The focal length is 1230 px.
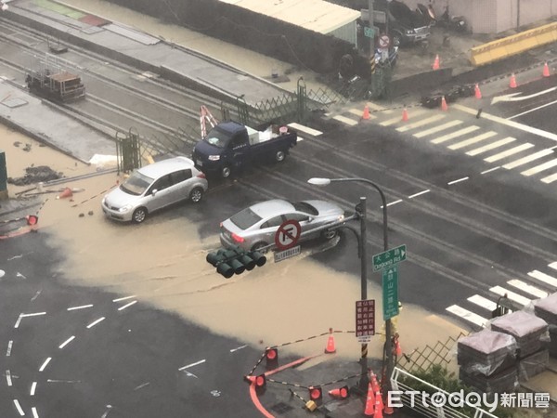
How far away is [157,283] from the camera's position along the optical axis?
3738 cm

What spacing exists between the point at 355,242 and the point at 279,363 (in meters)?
7.82

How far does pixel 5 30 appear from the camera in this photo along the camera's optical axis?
206 feet

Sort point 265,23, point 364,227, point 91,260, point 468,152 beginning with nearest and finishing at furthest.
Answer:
1. point 364,227
2. point 91,260
3. point 468,152
4. point 265,23

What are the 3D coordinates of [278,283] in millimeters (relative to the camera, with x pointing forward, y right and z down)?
(37188, 14, 2258)

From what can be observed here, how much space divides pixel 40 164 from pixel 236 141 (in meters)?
7.77

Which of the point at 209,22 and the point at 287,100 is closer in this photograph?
the point at 287,100

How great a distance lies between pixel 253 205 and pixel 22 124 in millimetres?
14642

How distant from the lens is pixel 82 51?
5909 centimetres

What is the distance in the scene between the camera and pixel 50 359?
1313 inches

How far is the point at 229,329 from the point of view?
114 feet

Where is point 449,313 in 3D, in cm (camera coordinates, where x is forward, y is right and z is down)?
(3522, 490, 299)

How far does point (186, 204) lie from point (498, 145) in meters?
12.6

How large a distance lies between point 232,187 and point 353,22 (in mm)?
14521

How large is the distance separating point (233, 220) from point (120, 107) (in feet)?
50.0

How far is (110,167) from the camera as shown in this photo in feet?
151

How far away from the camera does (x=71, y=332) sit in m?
34.7

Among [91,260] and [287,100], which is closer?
[91,260]

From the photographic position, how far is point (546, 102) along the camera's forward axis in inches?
2023

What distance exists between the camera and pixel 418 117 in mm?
49906

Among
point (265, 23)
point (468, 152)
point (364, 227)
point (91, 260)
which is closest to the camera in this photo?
point (364, 227)

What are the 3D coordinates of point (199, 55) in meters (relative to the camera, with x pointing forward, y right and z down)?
(57.12, -3.68, -7.13)

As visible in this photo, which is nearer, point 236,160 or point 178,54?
point 236,160
